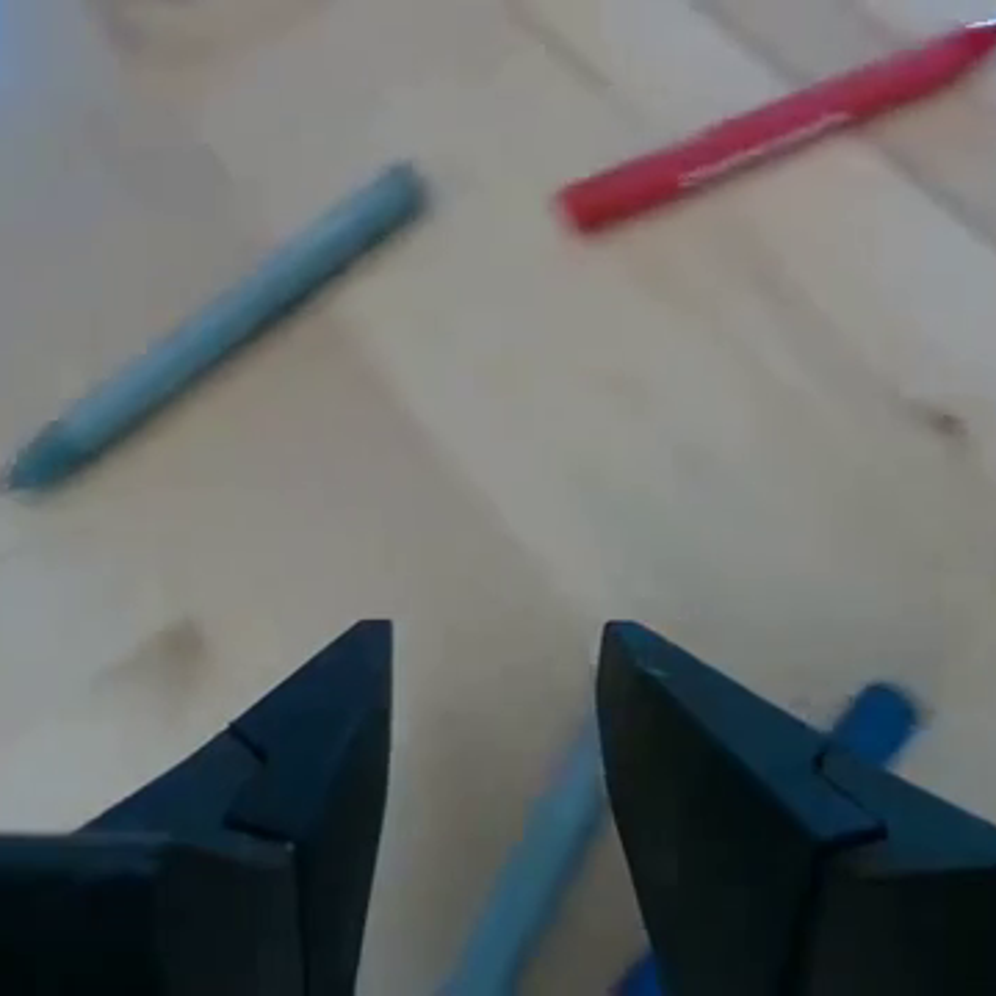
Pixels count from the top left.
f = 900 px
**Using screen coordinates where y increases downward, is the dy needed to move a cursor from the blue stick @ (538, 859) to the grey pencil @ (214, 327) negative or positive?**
negative

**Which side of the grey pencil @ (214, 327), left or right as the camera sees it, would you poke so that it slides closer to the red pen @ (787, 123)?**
left

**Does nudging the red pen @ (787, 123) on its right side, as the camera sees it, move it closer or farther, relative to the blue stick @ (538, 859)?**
closer

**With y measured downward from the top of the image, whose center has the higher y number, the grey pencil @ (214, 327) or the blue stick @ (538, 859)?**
the blue stick

